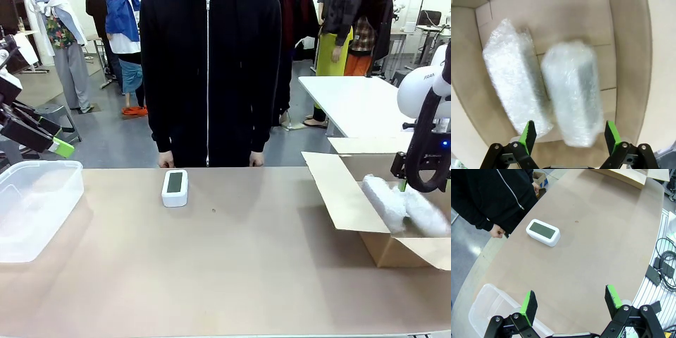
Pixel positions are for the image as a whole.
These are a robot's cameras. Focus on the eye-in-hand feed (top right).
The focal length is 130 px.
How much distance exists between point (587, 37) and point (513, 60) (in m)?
0.132

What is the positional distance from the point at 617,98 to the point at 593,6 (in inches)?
7.39

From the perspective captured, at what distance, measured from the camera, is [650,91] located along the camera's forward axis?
13.8cm

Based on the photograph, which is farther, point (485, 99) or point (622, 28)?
point (485, 99)

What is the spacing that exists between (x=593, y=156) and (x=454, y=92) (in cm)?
28.9

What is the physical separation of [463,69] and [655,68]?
10.38 inches

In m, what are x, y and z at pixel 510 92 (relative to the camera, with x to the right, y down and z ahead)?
(-0.069, 0.006, 0.157)

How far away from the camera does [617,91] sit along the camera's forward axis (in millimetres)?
250

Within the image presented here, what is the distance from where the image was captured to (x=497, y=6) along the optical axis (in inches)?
6.82

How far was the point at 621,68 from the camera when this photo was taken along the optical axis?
8.32 inches

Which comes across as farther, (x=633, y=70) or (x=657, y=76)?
(x=633, y=70)

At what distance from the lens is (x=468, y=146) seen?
166 mm

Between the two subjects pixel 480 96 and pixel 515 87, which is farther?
pixel 480 96

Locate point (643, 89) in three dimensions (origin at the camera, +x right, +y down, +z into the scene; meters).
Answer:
(0.109, 0.003, 0.150)

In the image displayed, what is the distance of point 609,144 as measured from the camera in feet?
0.388

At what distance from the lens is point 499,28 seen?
5.14 inches

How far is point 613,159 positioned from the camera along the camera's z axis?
7.8 cm
